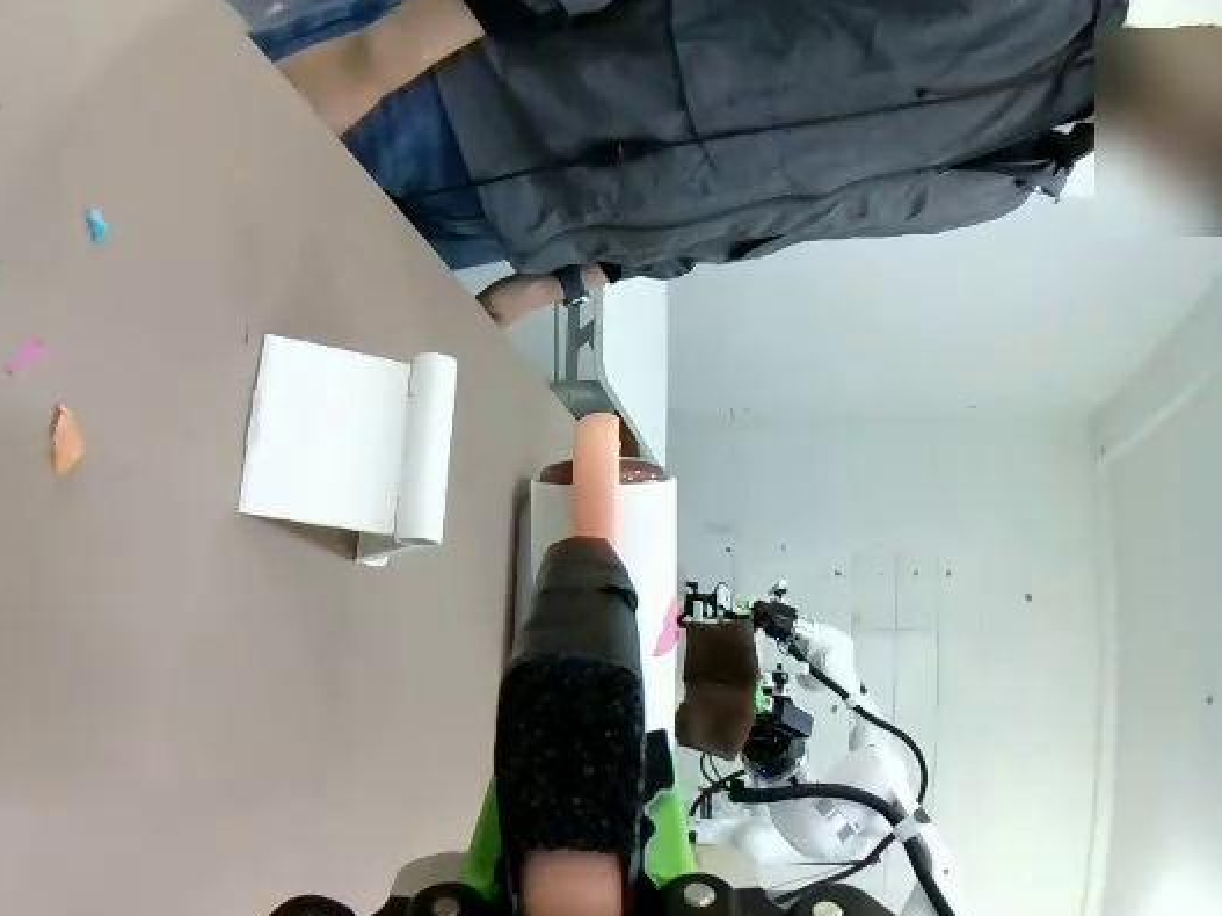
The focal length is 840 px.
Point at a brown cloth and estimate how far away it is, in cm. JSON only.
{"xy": [722, 664], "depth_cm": 90.1}
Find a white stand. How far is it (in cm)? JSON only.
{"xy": [351, 427], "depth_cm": 46.2}
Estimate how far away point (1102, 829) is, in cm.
299.0
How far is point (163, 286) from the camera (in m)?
0.371
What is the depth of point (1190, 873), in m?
2.269
